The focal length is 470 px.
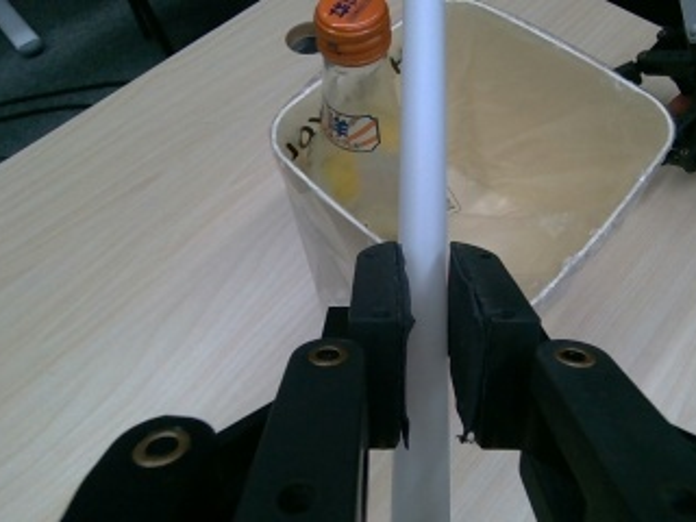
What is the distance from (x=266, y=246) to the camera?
375 millimetres

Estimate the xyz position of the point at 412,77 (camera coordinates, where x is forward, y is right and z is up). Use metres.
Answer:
(0.118, 0.016, 0.046)

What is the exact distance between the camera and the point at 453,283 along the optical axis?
0.316 feet

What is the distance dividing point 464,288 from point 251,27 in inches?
19.35

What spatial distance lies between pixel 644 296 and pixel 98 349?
396mm

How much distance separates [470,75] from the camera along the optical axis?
307 millimetres

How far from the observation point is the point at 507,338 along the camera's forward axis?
0.247ft

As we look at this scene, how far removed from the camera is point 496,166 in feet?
1.137

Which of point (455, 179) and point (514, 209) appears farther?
point (455, 179)

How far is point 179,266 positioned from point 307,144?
0.553 feet

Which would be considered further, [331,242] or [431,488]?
[331,242]

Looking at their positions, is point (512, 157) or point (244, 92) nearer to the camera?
point (512, 157)

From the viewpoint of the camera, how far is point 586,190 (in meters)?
0.281

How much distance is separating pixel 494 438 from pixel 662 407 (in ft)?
0.943

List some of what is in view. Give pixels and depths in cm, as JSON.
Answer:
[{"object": "orange-capped bottle", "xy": [353, 83], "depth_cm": 18.5}, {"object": "cream container", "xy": [620, 205], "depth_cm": 19.9}, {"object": "white tube", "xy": [425, 131], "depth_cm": 11.2}]

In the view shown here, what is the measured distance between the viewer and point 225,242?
38.0cm

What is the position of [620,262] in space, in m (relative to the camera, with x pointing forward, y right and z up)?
(0.343, 0.208, -0.001)

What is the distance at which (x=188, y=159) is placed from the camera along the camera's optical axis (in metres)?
0.422
